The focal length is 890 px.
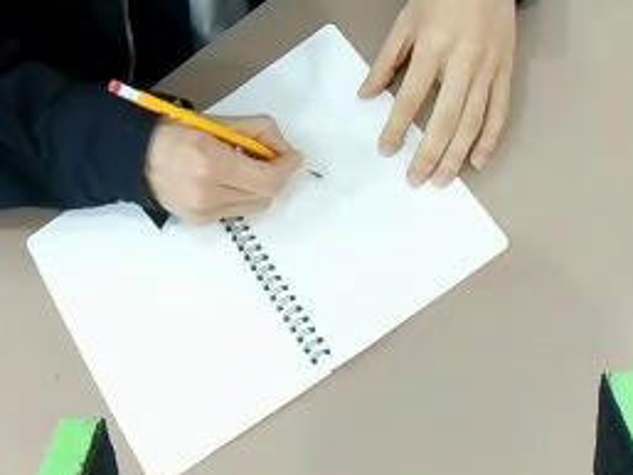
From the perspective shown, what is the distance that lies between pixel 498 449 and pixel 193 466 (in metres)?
0.194

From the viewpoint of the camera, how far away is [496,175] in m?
0.570

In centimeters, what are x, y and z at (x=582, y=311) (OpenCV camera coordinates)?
(16.5, 4.8, 53.7)

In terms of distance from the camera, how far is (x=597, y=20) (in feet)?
1.910

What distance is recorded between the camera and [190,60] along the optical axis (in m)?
0.644

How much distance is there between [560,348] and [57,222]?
1.182ft

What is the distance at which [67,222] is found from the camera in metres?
0.629

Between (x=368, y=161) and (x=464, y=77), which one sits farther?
(x=368, y=161)

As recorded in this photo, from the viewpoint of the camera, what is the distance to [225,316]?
584mm

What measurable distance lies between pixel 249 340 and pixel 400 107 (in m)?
0.179

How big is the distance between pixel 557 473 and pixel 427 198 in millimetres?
195

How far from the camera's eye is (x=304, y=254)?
585 millimetres

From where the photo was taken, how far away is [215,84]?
635 mm

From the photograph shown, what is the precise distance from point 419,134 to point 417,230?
0.066 m

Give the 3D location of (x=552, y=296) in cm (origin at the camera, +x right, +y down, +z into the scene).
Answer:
(14.7, 3.8, 54.2)

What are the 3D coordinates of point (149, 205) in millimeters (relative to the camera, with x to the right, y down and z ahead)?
(-108, -20, 571)

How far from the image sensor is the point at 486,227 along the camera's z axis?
1.847ft

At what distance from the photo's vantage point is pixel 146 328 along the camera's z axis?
0.594 metres

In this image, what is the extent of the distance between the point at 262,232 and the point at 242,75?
12.0cm
